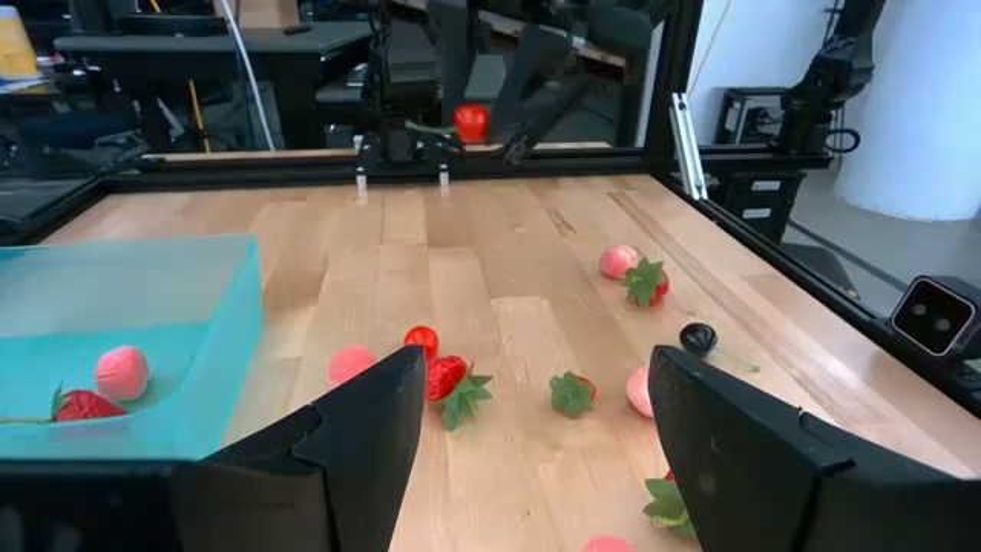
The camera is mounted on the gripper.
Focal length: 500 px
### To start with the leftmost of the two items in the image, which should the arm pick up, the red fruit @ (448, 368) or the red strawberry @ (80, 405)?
the red strawberry

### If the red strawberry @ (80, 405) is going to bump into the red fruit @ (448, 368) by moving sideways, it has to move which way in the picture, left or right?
right

